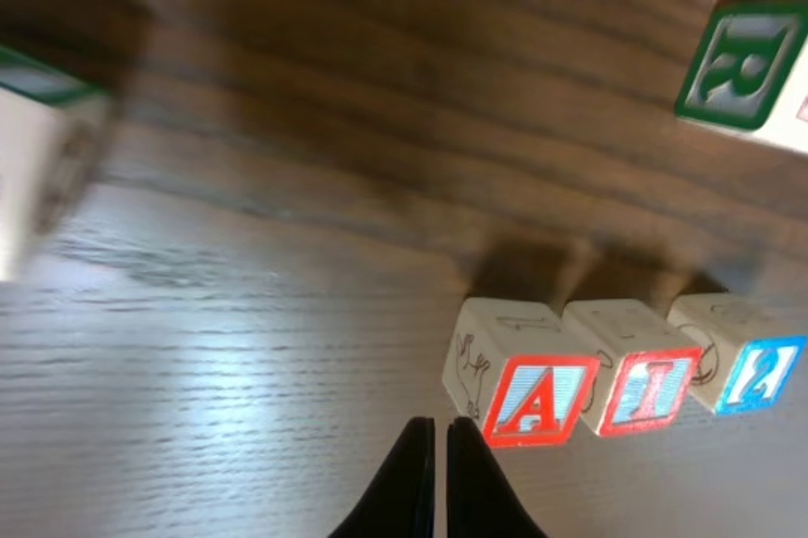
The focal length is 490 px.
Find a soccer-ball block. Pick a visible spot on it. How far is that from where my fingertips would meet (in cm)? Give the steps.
Where the fingertips would meet: pixel (432, 441), depth ≈ 9.5 cm
Soccer-ball block: pixel (751, 345), depth ≈ 14.8 cm
Forward = object depth - fingertip depth = 14.8 - 9.5 = 5.3 cm
Right of the fingertips ≈ 9.8 cm
Down from the fingertips ≈ -1.0 cm
Total distance = √(forward² + right² + down²) = √(5.3² + 9.8² + (-1.0)²) = 11.2 cm
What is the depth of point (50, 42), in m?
0.088
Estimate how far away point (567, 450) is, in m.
0.190
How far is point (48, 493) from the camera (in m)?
0.126
